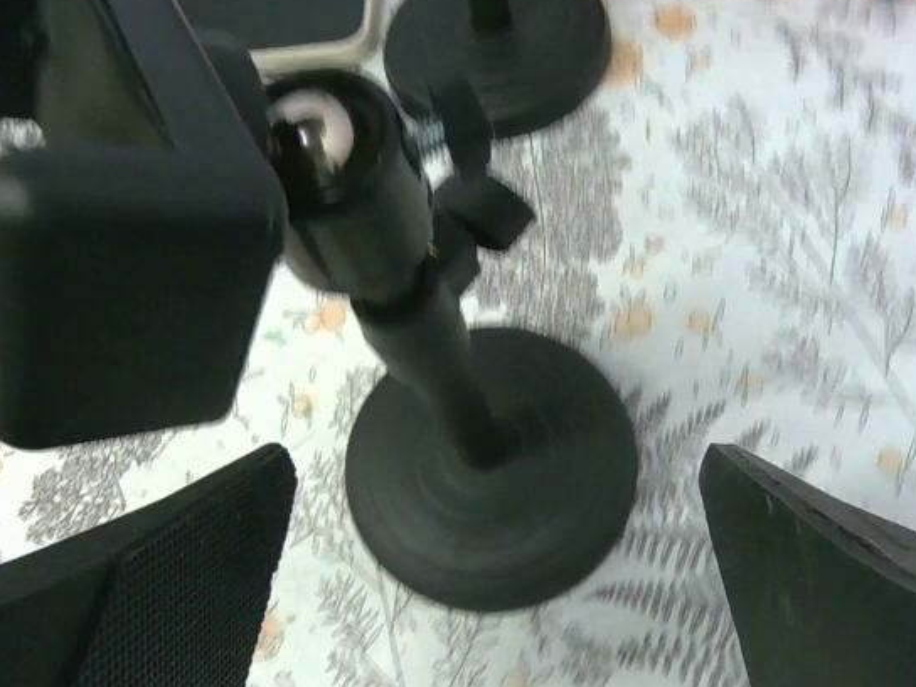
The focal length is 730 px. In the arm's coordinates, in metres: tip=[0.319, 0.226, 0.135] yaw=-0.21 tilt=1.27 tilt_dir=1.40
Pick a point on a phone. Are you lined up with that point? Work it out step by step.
Phone: at (293, 7)
Where the gripper would land if lowered straight down: (545, 550)
Error right in the picture ≈ -0.125 m
Error up in the picture ≈ 0.281 m
Picture right, in the arm's axes = (cos(yaw), sin(yaw)) = (cos(-0.21), sin(-0.21)) = (0.978, -0.208)
Picture up, in the arm's axes = (-sin(yaw), cos(yaw)) = (0.208, 0.978)
Move = error right × picture right + error up × picture up = -0.125 × (0.978, -0.208) + 0.281 × (0.208, 0.978) = (-0.064, 0.301) m
New position = tip + move = (0.319, 0.226) + (-0.064, 0.301) = (0.255, 0.527) m
Length of the move = √((-0.064)² + 0.301²) = 0.308 m
Lined up (within 0.02 m)? 0.308 ≥ 0.02, so no
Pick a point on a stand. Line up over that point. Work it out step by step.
Stand: at (502, 24)
Where the gripper would land if lowered straight down: (545, 550)
Error right in the picture ≈ -0.014 m
Error up in the picture ≈ 0.242 m
Picture right, in the arm's axes = (cos(yaw), sin(yaw)) = (cos(-0.21), sin(-0.21)) = (0.978, -0.208)
Picture up, in the arm's axes = (-sin(yaw), cos(yaw)) = (0.208, 0.978)
Move = error right × picture right + error up × picture up = -0.014 × (0.978, -0.208) + 0.242 × (0.208, 0.978) = (0.037, 0.240) m
New position = tip + move = (0.319, 0.226) + (0.037, 0.240) = (0.356, 0.466) m
Length of the move = √(0.037² + 0.240²) = 0.243 m
Already lined up (within 0.02 m)? 0.243 ≥ 0.02, so no
